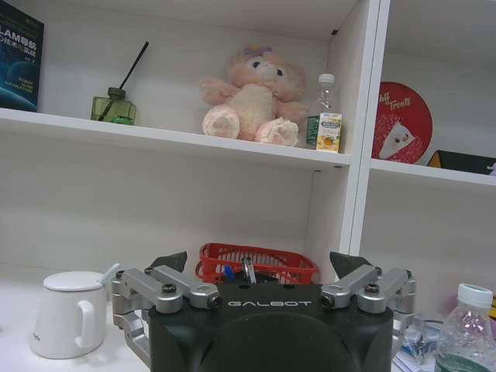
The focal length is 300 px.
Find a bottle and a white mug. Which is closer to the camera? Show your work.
Bottle: at (114, 108), depth ≈ 72.3 cm
White mug: at (70, 328), depth ≈ 40.4 cm
Comparison: 40.4 < 72.3
Closer to the camera: white mug
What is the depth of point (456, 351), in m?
0.35
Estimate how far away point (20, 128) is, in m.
0.64
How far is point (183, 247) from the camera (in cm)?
77.1
